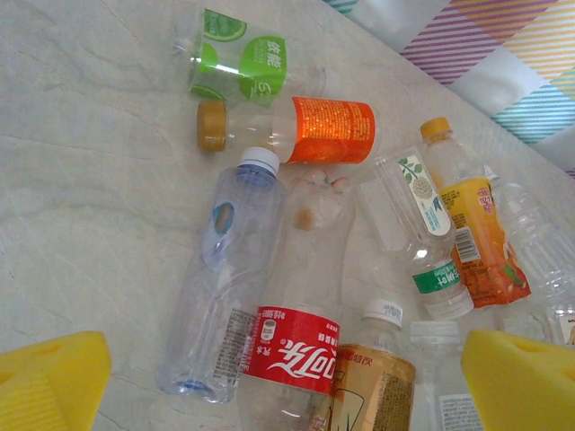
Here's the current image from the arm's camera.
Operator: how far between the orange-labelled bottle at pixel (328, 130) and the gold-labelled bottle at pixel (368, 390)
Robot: 0.197 metres
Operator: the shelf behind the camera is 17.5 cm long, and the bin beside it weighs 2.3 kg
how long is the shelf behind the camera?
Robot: 17.5 cm
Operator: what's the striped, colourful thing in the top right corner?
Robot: it looks like a piece of patterned fabric with coloured stripes.
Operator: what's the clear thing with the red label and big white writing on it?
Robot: a plastic drink bottle
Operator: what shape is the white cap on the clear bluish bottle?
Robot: round, like a short cylinder
